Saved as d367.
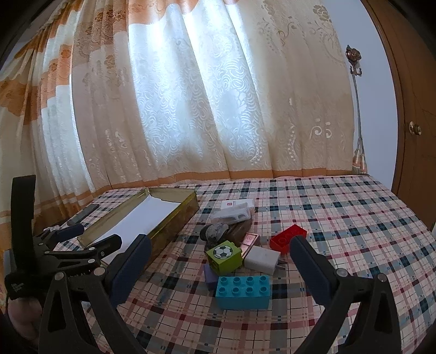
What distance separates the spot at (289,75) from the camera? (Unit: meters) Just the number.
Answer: 0.379
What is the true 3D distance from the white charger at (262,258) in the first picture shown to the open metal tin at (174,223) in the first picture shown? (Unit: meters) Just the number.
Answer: 0.197
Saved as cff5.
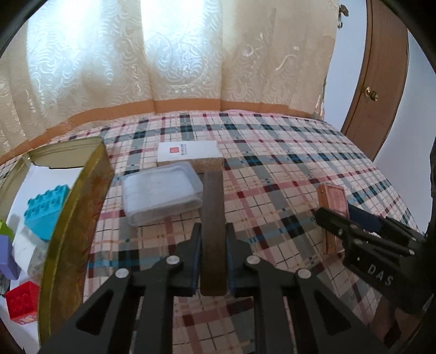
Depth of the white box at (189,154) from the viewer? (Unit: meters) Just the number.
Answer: 0.189
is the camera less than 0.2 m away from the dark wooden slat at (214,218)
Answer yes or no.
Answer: yes
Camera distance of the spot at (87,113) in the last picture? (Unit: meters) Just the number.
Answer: 0.272
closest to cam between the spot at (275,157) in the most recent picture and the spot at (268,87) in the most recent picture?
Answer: spot at (275,157) in the most recent picture
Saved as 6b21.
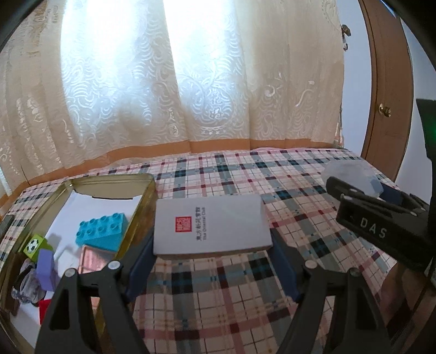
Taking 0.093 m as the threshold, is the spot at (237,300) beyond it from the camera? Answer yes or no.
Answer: yes
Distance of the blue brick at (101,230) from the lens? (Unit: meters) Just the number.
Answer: 0.139
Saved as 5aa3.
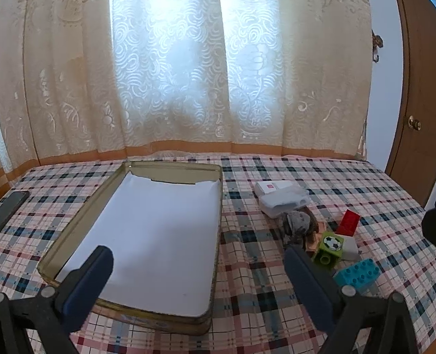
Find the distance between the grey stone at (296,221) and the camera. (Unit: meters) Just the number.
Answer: 0.260
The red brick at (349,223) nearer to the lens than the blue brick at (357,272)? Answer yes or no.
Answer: no
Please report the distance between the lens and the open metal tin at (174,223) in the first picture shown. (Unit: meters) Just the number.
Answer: 0.343
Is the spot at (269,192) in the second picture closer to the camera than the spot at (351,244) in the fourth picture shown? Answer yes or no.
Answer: yes
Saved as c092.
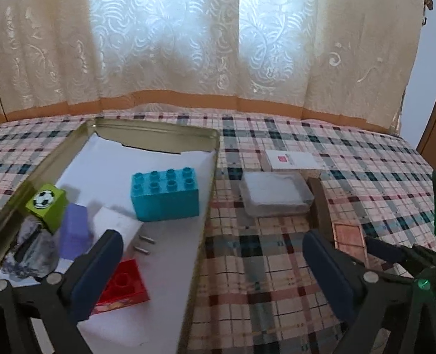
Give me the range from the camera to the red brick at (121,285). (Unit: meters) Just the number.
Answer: 0.141
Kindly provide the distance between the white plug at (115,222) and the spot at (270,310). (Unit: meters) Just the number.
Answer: 0.157
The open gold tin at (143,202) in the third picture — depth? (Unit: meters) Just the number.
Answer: 0.173
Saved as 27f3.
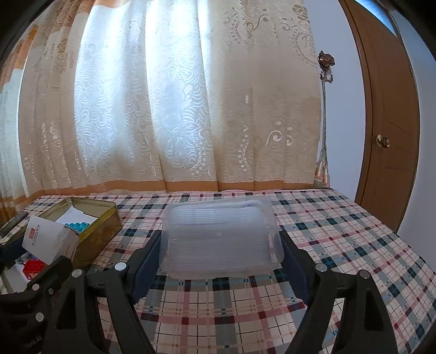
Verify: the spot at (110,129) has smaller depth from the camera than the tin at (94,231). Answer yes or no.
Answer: no
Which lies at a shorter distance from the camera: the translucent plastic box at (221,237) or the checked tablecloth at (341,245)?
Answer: translucent plastic box
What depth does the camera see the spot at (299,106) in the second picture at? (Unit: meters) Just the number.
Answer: 0.391
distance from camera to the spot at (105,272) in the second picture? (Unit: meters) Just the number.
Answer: 0.108
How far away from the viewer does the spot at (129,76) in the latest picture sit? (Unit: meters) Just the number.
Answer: 0.311
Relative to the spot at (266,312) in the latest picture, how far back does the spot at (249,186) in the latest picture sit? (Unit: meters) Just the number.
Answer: 0.326
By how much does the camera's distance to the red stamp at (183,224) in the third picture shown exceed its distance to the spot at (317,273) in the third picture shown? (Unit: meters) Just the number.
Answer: 0.043
